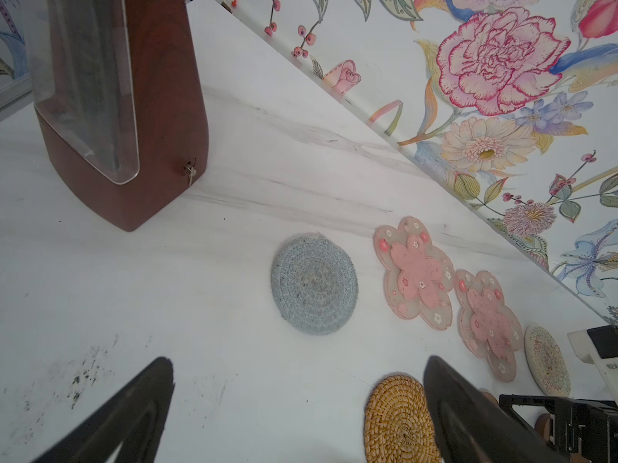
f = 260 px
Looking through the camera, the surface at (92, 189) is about 19.5 centimeters away.
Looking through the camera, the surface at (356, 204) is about 37.2 centimeters away.
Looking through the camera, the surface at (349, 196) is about 37.1 centimeters away.
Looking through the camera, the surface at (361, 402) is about 27.9 centimeters away.
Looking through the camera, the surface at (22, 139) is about 21.2 centimeters away.
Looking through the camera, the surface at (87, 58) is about 12.7 centimeters away.
